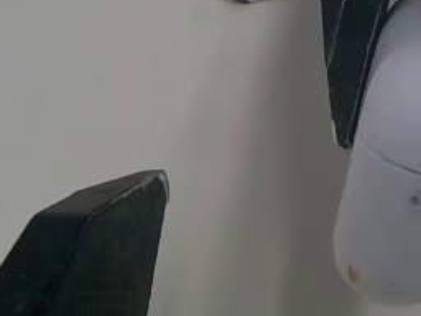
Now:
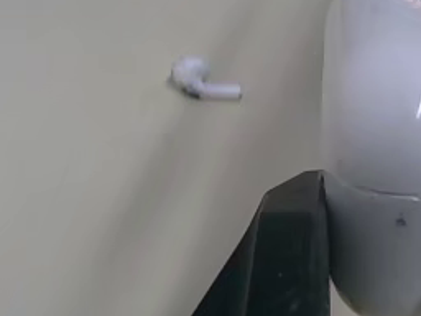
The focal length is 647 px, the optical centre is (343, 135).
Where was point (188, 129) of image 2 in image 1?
[245, 41]
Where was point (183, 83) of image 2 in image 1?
out of view
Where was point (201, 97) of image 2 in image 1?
[249, 1]
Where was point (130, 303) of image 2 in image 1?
[219, 248]
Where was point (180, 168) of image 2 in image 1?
[244, 89]
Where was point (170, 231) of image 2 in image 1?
[245, 162]
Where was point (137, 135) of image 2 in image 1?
[195, 61]
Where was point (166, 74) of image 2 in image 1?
out of view
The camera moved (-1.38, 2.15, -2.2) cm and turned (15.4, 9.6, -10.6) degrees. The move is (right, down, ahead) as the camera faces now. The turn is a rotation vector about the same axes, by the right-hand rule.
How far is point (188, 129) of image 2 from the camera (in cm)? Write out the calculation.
Match in image 1: (245, 41)
Lens distortion: small
Corrected for the turn = (245, 41) rotated by (-15.4, -9.6, 10.6) degrees = (135, 188)
Parallax in y = 188 - 129 = 59 px
Pixels from centre = 188 - 135 = 53 px
Depth = (focal length * move down - pixels from centre * move ahead) / parallax = (647 * 2.15 - 53 * (-2.2)) / 59 = (1391.05 - (-116.6)) / 59 = 1507.65 / 59 = 25.6 cm
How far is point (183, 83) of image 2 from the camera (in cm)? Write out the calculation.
Match in image 1: out of view, so can't triangulate
Depth by eye ≈ 27.1 cm
